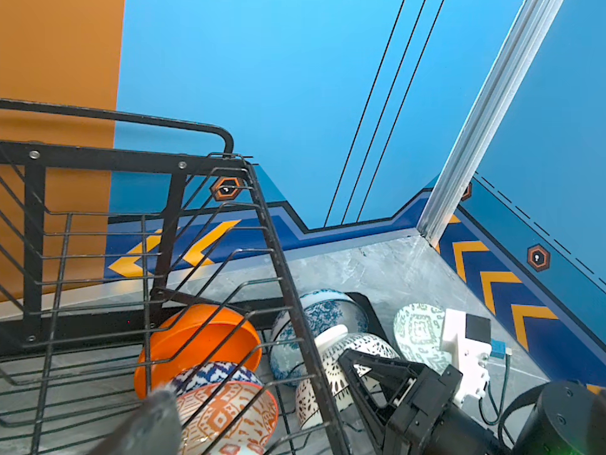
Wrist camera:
- Compute the depth of point (600, 90) in camera coordinates. Use m. Tell me briefly.
- Seen from the camera, point (600, 90) lies at a depth of 0.562m.
- What distance separates point (451, 192) from the camera? Use m. Tell me briefly.
- Along the camera's viewing axis, point (451, 192) is 0.812m out.
- Would you say point (282, 153) or point (73, 27) is farther from the camera? Tell me briefly.
- Of point (282, 153) and point (73, 27), the camera is farther from point (282, 153).
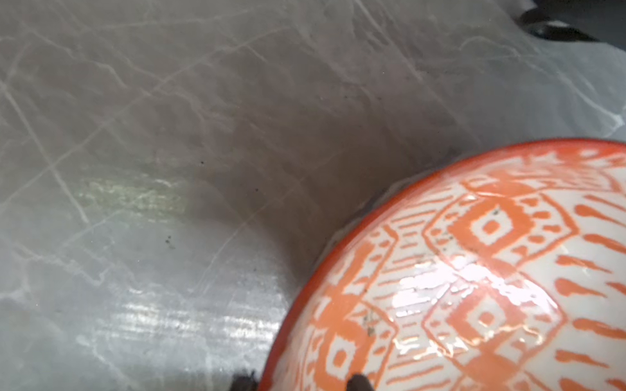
- Compute the depth of point (12, 160) in camera coordinates. Use m. Tell me briefly.
- Seen from the camera, point (12, 160) lies at a depth of 0.122m.
- What distance separates point (302, 141) from the camera? Use m. Tell me briefly.
- Along the camera's viewing axis, point (302, 141) is 0.130m out.
